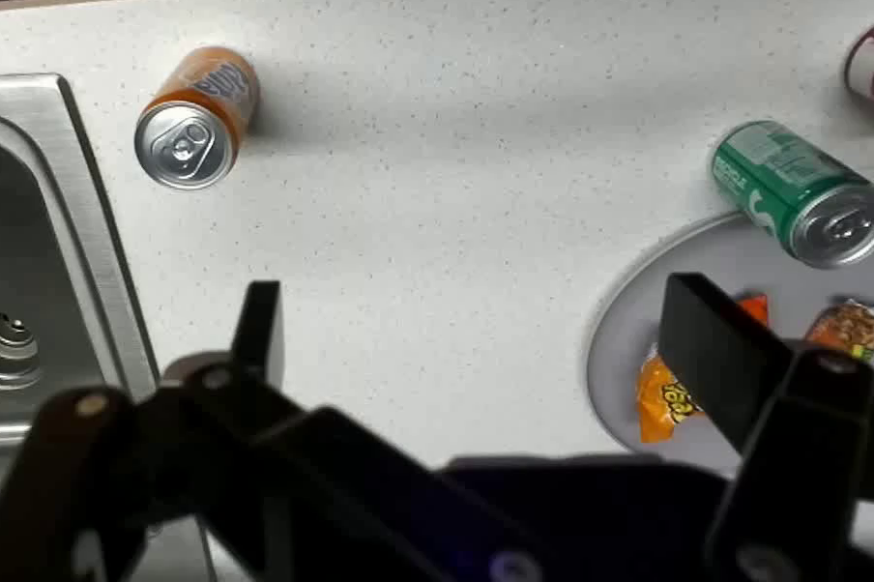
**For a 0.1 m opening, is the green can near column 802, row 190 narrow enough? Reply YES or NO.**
YES

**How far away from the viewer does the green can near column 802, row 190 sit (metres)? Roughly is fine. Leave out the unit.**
0.40

